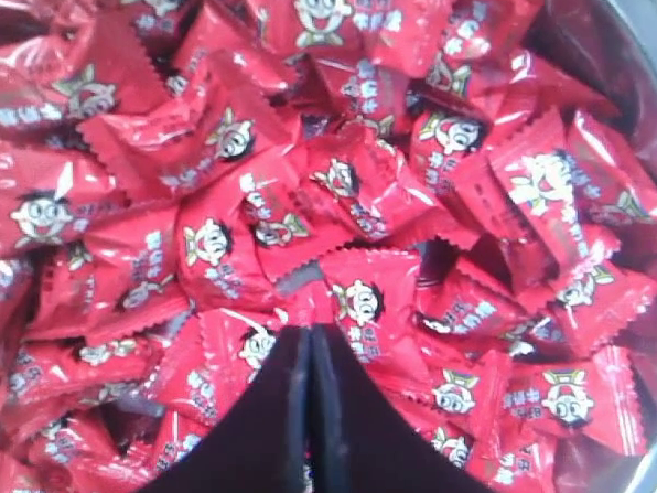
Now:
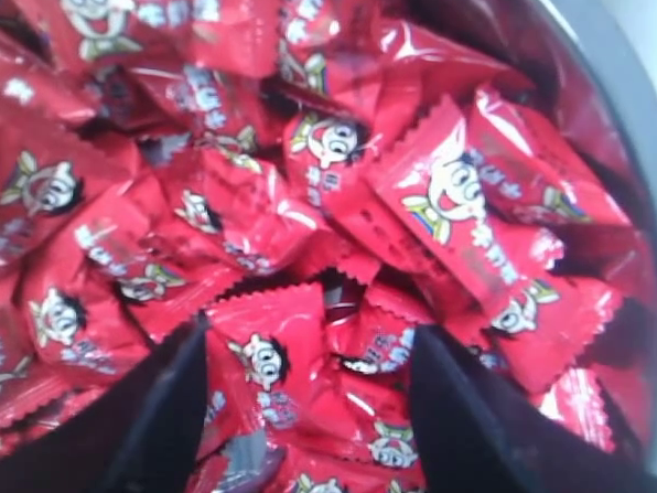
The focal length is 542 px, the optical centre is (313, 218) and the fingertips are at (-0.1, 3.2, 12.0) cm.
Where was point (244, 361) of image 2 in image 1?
[343, 301]
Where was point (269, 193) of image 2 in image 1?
[396, 171]
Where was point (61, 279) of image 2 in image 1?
[219, 213]
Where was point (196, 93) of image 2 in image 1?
[362, 83]
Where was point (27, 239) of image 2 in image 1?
[205, 176]
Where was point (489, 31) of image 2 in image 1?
[590, 68]
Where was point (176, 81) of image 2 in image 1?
[348, 72]
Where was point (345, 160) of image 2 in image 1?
[464, 150]
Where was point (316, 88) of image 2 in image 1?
[457, 91]
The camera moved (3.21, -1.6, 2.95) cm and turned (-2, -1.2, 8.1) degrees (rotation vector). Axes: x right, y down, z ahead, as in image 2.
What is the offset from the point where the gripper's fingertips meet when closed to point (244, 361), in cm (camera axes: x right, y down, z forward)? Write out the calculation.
In image 1: (343, 301)
Lens distortion: small
With the camera's turn undone = (343, 301) rotated by (2, 1.2, -8.1) degrees = (364, 276)
Disparity in x = 364 - 244 = 120 px
Pixels from centre = 364 - 313 = 51 px
Depth = (focal length * move right - pixels from centre * move ahead) / disparity = (542 * 3.21 - 51 * 2.95) / 120 = (1739.82 - 150.45) / 120 = 1589.37 / 120 = 13.2 cm
Right of the camera = (x - centre x) * depth / focal length = (244 - 313) * 13.2 / 542 = -1.7 cm
Down from the camera = (y - centre y) * depth / focal length = (361 - 218) * 13.2 / 542 = 3.5 cm
Offset = (right, down, depth) - fingertips = (-1.7, 3.5, 13.2) - (-0.1, 3.2, 12.0) = (-1.6, 0.3, 1.2) cm
Between the fingers? maybe
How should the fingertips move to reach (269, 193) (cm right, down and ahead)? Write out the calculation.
In image 1: (396, 171)
Lens distortion: small
With the camera's turn undone = (396, 171) rotated by (2, 1.2, -8.1) degrees = (399, 140)
Disparity in x = 399 - 269 = 130 px
Pixels from centre = 399 - 313 = 86 px
Depth = (focal length * move right - pixels from centre * move ahead) / disparity = (542 * 3.21 - 86 * 2.95) / 130 = (1739.82 - 253.7) / 130 = 1486.12 / 130 = 11.4 cm
Right of the camera = (x - centre x) * depth / focal length = (269 - 313) * 11.4 / 542 = -0.9 cm
Down from the camera = (y - centre y) * depth / focal length = (193 - 218) * 11.4 / 542 = -0.5 cm
Offset = (right, down, depth) - fingertips = (-0.9, -0.5, 11.4) - (-0.1, 3.2, 12.0) = (-0.8, -3.7, -0.6) cm
Between the fingers? no
